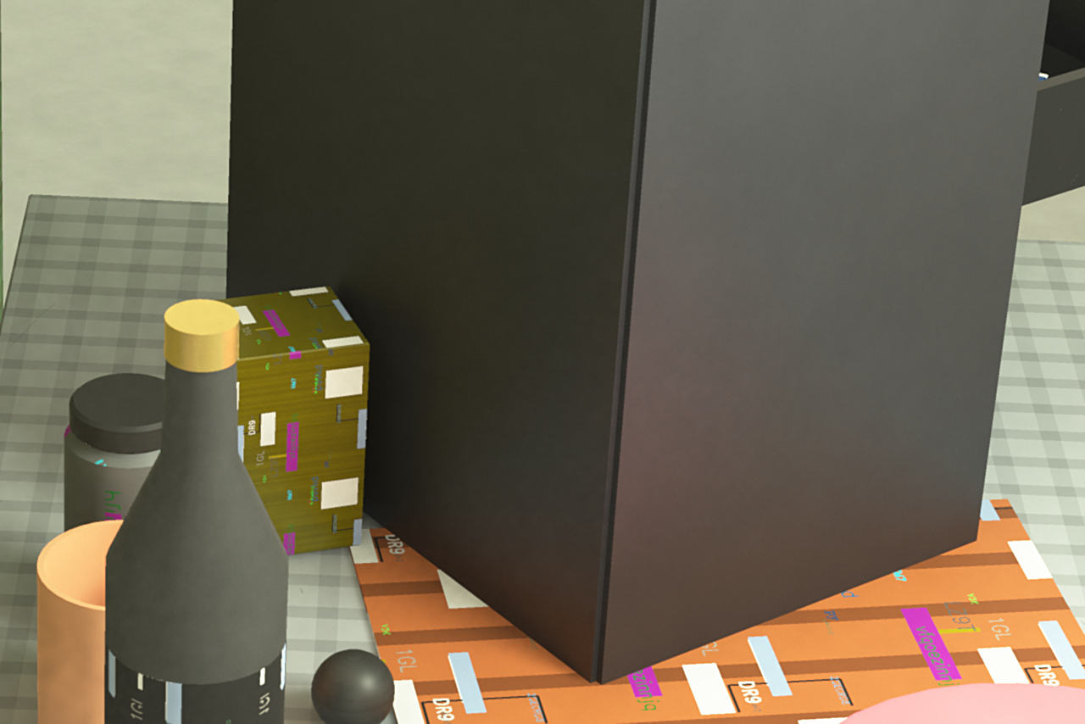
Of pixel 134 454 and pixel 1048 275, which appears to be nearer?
pixel 134 454

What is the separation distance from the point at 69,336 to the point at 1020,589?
55.6 cm

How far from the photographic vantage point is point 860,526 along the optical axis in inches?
75.94

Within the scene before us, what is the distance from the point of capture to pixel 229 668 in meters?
1.57

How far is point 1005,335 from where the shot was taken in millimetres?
2204

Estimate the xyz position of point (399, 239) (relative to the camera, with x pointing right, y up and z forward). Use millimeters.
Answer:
(-71, 61, 1889)

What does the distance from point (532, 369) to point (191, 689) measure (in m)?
0.32

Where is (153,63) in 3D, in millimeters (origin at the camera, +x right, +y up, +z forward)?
(-413, 317, 4059)

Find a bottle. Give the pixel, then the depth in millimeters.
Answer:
(197, 555), 1550 millimeters

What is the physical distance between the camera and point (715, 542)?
186.3 centimetres

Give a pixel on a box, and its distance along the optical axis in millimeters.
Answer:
(303,414), 1903 millimeters

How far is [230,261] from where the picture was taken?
2027 mm

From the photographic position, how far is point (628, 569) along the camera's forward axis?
183.0 centimetres

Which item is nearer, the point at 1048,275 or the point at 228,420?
the point at 228,420

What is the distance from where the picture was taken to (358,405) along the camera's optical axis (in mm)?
1912

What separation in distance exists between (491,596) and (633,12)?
353 mm

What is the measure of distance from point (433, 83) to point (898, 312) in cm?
25.6

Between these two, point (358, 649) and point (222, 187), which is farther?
point (222, 187)

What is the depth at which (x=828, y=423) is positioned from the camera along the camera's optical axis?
6.163 feet
